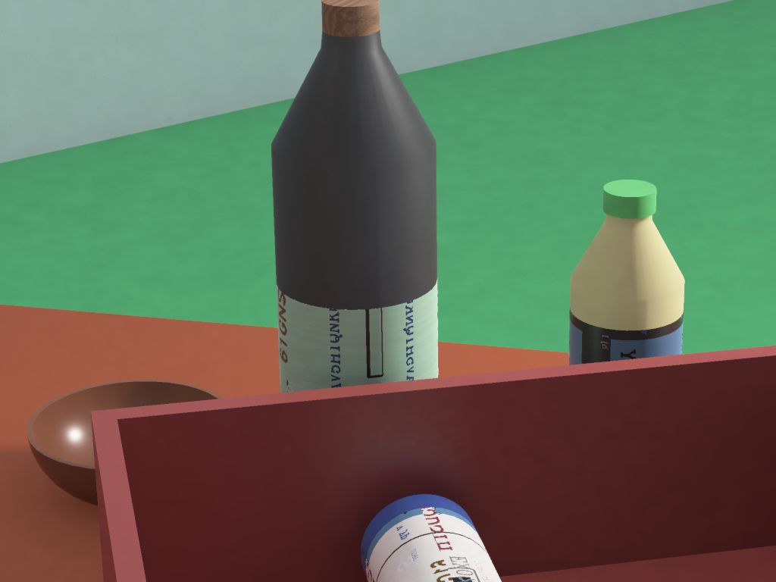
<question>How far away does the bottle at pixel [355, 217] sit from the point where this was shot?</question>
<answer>around 1.104 metres</answer>
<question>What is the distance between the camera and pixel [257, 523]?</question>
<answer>around 1.124 metres</answer>
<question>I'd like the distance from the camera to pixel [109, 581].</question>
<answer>around 1.036 metres</answer>
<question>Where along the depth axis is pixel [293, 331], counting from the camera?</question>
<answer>around 1.146 metres</answer>
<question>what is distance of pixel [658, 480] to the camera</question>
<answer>around 1.162 metres</answer>
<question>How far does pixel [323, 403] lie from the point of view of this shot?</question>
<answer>around 1.105 metres</answer>
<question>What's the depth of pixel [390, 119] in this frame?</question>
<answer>around 1.103 metres</answer>
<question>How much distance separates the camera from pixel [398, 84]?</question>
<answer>around 1.114 metres</answer>
